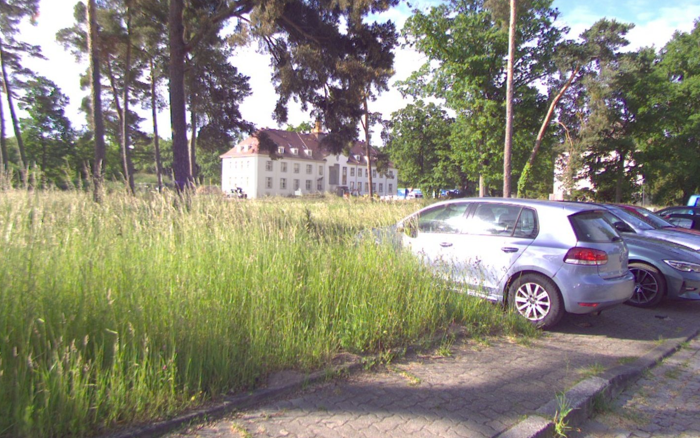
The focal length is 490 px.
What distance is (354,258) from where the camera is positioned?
5.28m

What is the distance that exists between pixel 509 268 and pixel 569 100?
53.0 metres

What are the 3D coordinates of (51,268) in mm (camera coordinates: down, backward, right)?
(311, -3144, -1967)

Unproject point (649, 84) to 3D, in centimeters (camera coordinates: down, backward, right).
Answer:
(-1484, -5646, 3422)

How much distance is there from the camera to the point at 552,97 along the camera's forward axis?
52.5 m

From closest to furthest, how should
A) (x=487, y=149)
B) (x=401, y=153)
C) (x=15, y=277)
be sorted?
(x=15, y=277) < (x=487, y=149) < (x=401, y=153)

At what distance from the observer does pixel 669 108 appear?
59100mm

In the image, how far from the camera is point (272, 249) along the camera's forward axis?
4721mm

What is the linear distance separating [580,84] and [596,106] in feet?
13.0

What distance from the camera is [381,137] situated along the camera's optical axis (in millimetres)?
65816

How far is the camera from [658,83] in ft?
184

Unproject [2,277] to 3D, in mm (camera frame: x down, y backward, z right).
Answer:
(366, -3093, -2256)

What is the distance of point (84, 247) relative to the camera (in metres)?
3.72

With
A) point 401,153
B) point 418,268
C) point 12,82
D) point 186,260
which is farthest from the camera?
point 401,153

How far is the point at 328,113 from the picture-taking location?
1094cm

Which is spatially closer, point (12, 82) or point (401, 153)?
point (12, 82)

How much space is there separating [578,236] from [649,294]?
2532 millimetres

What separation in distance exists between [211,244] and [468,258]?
2.99 metres

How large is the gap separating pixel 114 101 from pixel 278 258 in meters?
50.1

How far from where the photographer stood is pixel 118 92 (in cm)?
4406

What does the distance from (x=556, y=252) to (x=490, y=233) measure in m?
0.83

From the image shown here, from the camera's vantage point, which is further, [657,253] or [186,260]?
[657,253]

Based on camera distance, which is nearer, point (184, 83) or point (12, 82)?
point (184, 83)
